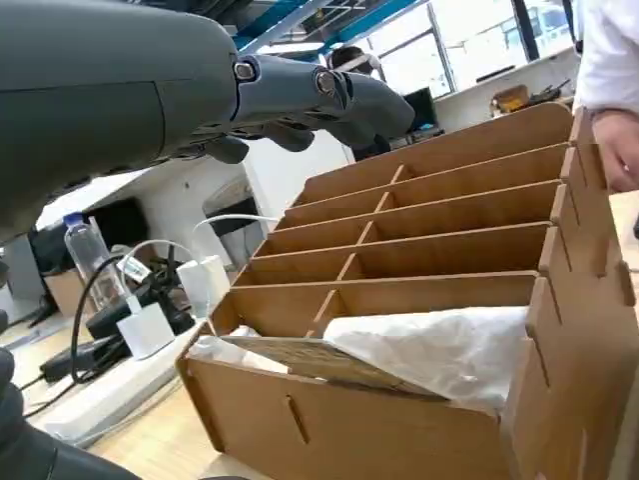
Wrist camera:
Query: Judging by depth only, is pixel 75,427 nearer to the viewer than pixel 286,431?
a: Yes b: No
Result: b
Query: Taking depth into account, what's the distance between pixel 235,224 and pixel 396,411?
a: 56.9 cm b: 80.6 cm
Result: a
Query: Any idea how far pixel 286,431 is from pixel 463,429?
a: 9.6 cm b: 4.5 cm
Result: a
